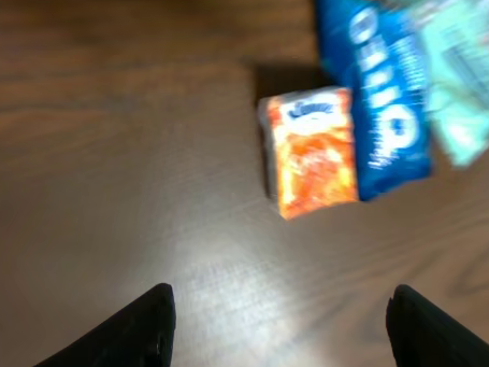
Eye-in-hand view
Question: How far ahead of the fingertips, along the gripper's axis, is the orange packet located at (304,116)? No need to be exact.
Answer: 121 millimeters

Question: The gripper needs to line up with the orange packet located at (304,116); what side-to-side move does that take? No need to be exact.
Answer: 15 millimeters right

Question: In this image, how far are the gripper's fingertips from the blue packet located at (369,43)? No need to be exact.
Answer: 161 millimeters

